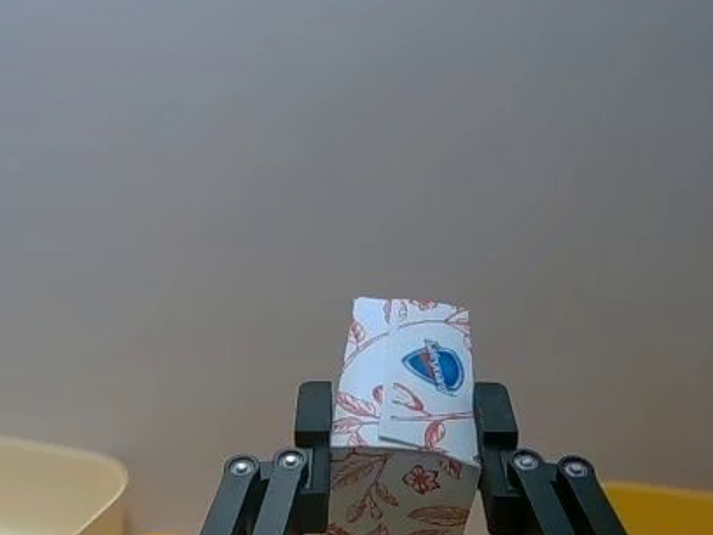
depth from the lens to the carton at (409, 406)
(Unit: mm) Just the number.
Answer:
166
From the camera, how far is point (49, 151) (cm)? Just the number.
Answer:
45.2
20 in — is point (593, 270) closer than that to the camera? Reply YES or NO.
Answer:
YES
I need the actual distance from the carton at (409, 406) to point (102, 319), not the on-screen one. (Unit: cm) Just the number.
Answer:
35.4
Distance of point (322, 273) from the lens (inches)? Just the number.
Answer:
16.6
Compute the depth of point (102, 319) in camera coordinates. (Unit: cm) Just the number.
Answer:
46.7
